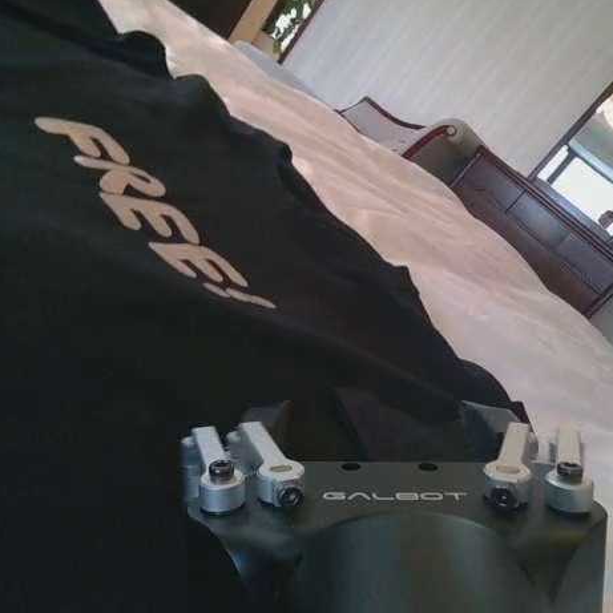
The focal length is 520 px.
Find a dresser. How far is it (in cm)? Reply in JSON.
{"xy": [577, 266], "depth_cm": 276.1}
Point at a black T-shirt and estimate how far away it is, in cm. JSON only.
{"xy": [146, 279], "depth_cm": 21.8}
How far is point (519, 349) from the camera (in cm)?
56.9
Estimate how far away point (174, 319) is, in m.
0.214
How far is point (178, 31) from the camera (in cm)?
67.8
